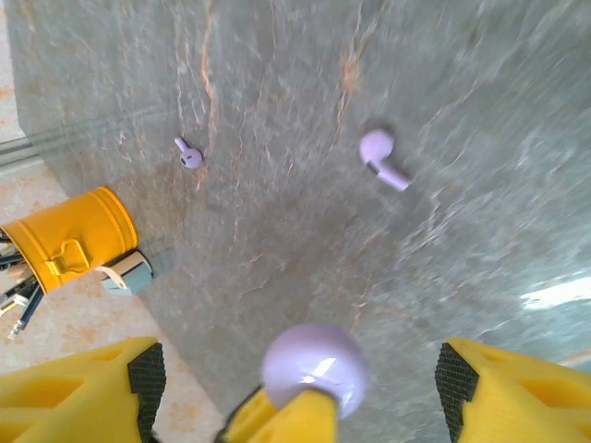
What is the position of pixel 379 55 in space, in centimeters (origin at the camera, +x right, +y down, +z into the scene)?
(3.6, -7.3, 16.2)

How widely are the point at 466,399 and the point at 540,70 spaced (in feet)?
0.38

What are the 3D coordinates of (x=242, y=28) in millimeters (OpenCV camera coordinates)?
(-32, -108, 204)

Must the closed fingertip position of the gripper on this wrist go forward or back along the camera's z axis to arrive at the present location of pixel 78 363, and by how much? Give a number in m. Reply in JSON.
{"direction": "back", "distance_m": 0.019}

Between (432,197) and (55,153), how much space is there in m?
0.56

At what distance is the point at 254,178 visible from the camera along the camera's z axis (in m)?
0.26

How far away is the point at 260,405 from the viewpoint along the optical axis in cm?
19.0

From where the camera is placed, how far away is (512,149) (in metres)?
0.14

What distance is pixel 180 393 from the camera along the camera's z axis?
63.8 centimetres

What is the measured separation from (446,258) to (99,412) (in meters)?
0.17

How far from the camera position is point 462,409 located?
8.0 cm

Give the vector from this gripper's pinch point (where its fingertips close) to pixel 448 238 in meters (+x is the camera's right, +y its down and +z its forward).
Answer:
(0.075, -0.025, 0.088)

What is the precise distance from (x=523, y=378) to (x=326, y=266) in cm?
18.3

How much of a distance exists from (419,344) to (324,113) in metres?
0.15

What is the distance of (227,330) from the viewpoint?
41.3 centimetres

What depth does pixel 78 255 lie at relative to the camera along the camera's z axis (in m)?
0.40

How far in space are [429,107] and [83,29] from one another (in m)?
0.32

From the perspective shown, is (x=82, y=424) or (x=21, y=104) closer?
(x=82, y=424)

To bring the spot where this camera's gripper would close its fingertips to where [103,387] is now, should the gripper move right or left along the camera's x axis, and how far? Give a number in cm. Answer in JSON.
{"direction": "left", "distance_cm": 3.7}

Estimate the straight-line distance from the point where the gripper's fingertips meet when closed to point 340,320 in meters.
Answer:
0.18

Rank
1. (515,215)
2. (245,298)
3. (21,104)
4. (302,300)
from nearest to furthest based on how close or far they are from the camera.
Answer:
(515,215)
(302,300)
(245,298)
(21,104)

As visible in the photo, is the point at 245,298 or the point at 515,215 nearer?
the point at 515,215

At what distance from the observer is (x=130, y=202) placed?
42.7cm

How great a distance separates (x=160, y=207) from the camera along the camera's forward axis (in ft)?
1.25

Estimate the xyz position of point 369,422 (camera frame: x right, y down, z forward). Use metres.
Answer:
(0.060, 0.174, 0.306)

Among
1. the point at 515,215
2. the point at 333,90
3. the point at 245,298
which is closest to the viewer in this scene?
the point at 515,215

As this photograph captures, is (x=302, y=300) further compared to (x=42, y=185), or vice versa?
(x=42, y=185)
